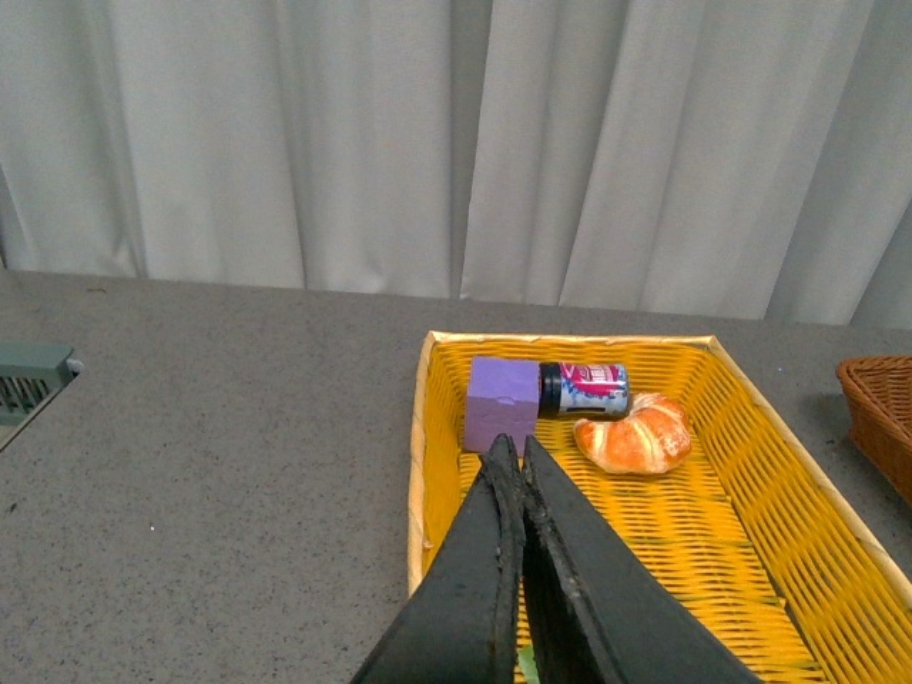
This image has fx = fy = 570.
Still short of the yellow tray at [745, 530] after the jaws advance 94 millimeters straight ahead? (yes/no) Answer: yes
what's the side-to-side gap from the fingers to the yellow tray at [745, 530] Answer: right 21.0 centimeters
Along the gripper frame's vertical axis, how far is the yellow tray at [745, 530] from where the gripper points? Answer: down 26.5 centimeters
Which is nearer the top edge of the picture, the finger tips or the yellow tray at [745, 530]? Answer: the finger tips
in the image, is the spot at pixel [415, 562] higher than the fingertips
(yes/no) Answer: no
